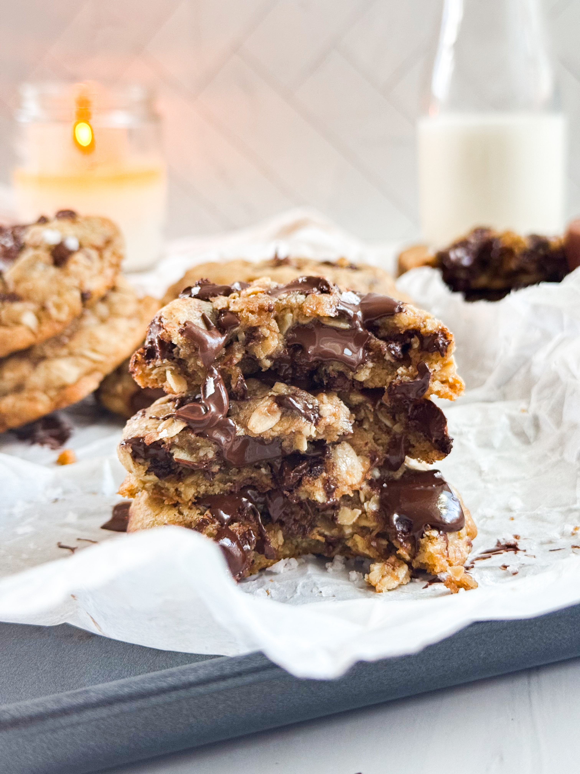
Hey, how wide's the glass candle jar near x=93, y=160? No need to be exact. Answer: Probably around 0.08 m.
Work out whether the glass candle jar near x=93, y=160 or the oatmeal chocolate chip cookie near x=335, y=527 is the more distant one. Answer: The glass candle jar, I'd say.
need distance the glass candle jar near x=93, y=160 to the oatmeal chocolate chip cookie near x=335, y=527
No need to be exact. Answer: approx 0.33 m
